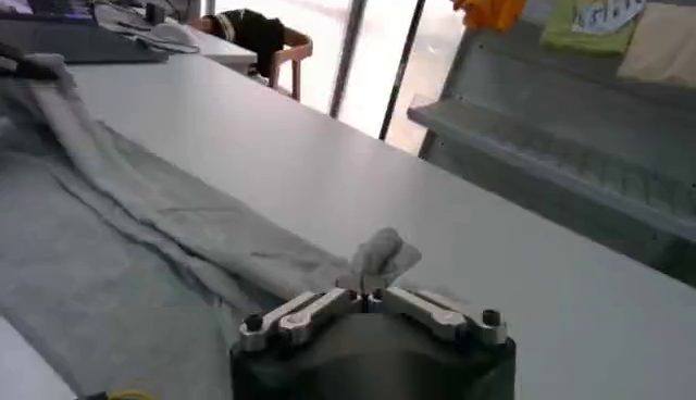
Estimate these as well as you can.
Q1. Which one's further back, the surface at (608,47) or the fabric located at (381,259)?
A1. The surface at (608,47)

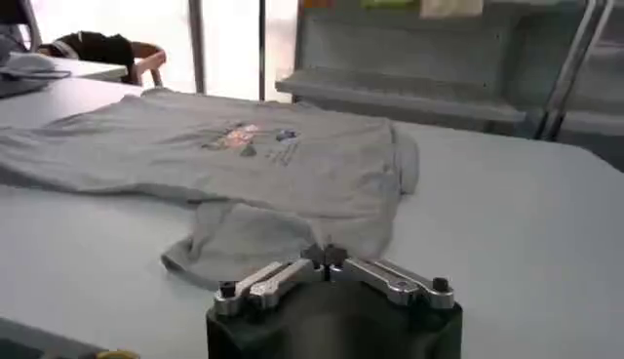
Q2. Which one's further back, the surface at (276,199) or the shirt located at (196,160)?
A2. The shirt located at (196,160)

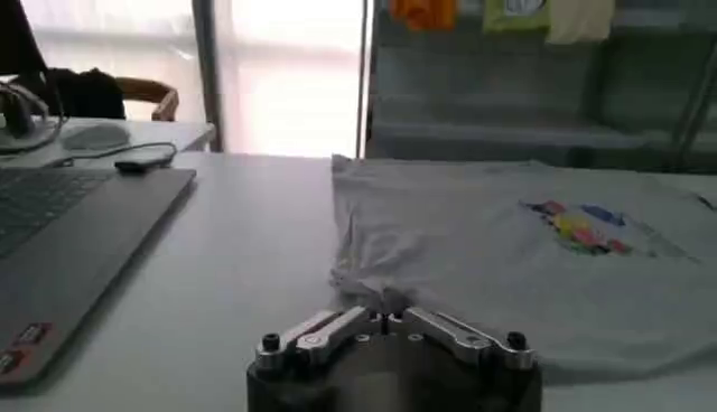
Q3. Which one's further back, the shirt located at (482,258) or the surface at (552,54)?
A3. The surface at (552,54)

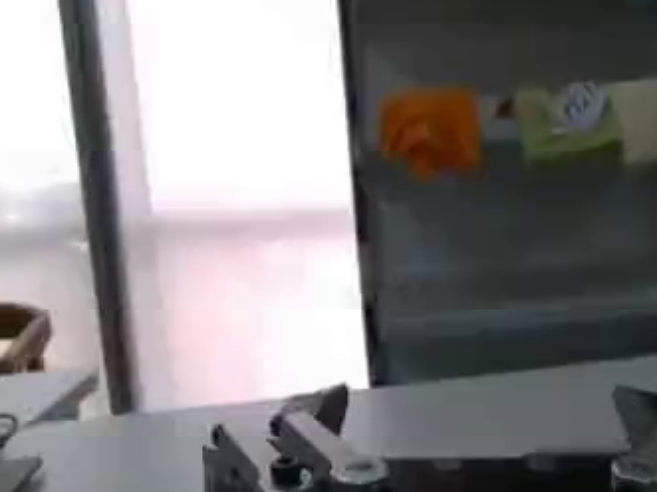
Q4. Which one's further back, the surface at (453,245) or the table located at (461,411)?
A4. The surface at (453,245)

